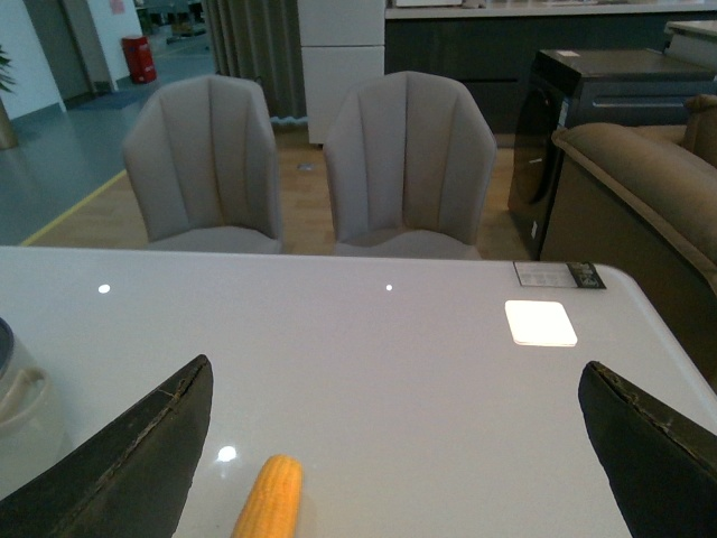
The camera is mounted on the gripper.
1. For this image, is the camera closer to the point at (278,392) or not, when compared with the point at (401,164)? (yes/no)
Yes
2. For this image, is the camera closer to the point at (480,156) or not, when compared with the point at (128,465)? (yes/no)
No
3. For this image, is the camera closer to the point at (336,167) or not, when compared with the point at (433,420)? (yes/no)
No
4. Range to the point at (290,454)?
Around 47.0cm
5. Could you tell me how far apart the point at (278,392) and the point at (433,420) really are?
Around 19.0cm
